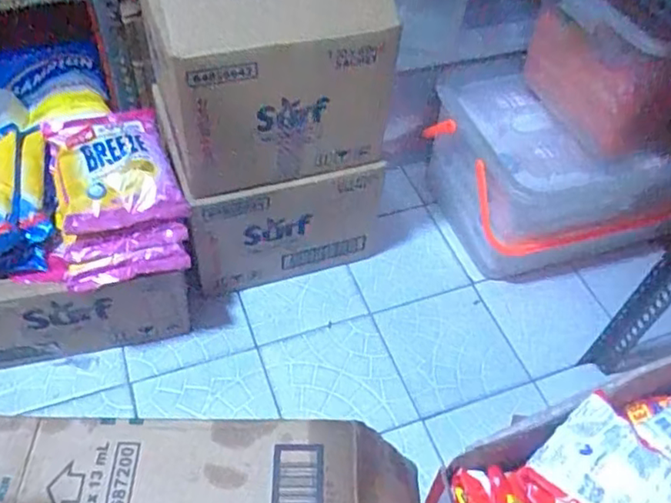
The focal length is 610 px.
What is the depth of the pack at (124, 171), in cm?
86.1
